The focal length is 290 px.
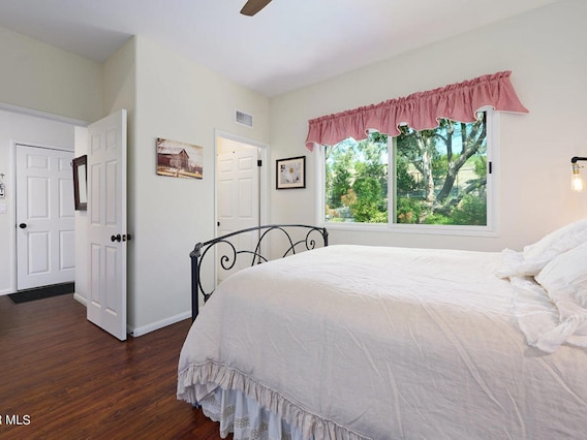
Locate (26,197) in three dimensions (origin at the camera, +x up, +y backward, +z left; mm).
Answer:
(307, -3840, 3689)

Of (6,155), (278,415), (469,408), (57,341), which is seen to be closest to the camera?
(469,408)

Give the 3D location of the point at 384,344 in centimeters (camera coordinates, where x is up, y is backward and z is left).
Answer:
(-39, -89, -28)

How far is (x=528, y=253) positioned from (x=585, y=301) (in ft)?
2.45

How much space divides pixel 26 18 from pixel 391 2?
288 centimetres

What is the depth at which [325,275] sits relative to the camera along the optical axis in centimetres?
127

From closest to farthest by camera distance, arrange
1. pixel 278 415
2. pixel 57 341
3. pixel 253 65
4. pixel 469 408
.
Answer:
pixel 469 408 → pixel 278 415 → pixel 57 341 → pixel 253 65

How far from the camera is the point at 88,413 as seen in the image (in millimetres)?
1538

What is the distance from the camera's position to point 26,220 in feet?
12.6

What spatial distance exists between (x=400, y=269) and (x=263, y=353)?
2.57 feet

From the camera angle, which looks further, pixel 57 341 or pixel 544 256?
pixel 57 341

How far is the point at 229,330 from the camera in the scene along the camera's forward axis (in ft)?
4.17

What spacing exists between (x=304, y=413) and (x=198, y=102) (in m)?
3.02

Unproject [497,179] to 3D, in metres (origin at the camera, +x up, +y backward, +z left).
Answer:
(0.35, -2.46, -1.72)

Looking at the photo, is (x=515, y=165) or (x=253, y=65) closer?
(x=515, y=165)

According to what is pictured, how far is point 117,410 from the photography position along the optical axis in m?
1.57

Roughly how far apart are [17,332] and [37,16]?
2.70 meters

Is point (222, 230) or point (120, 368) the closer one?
point (120, 368)

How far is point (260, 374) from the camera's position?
115cm

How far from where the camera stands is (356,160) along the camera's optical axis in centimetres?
336

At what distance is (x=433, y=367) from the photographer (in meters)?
0.82

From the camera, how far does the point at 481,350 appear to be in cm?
77

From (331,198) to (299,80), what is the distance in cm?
148
